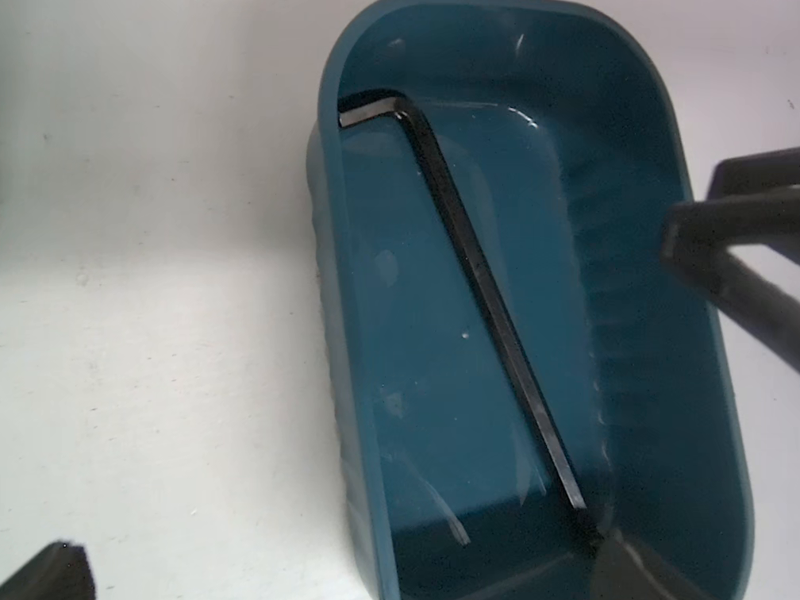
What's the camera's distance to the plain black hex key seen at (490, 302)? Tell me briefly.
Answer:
Approximately 10.1 inches.
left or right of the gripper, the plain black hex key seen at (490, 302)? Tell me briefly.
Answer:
Right, no doubt.
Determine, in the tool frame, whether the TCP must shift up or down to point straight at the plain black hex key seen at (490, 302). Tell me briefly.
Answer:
It's down in the gripper's frame.
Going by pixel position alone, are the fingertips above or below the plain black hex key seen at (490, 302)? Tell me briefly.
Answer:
The fingertips appear below the plain black hex key seen at (490, 302) in the photo.
